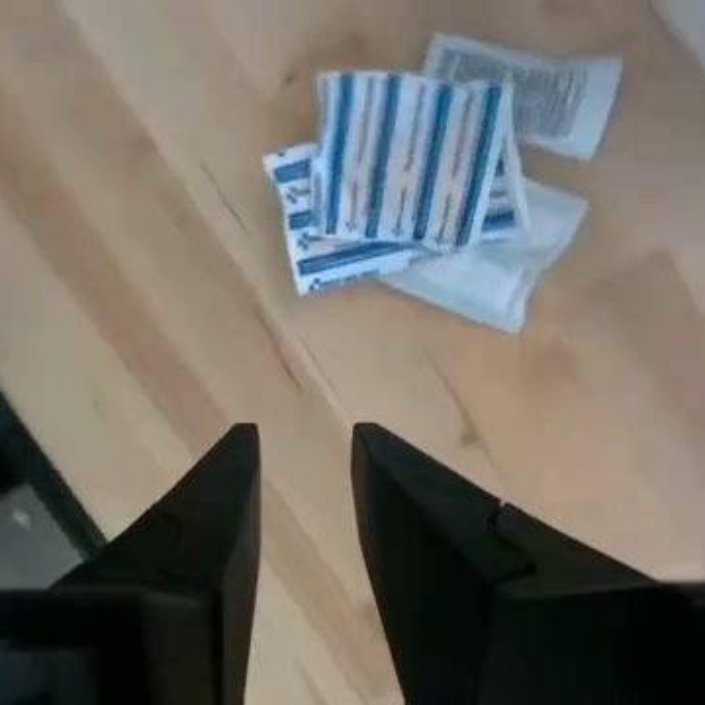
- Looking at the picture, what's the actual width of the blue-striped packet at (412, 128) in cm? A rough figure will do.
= 6
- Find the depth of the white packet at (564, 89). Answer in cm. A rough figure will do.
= 21
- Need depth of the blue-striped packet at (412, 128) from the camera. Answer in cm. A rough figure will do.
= 22
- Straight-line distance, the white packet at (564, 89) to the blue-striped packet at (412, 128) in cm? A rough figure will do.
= 5
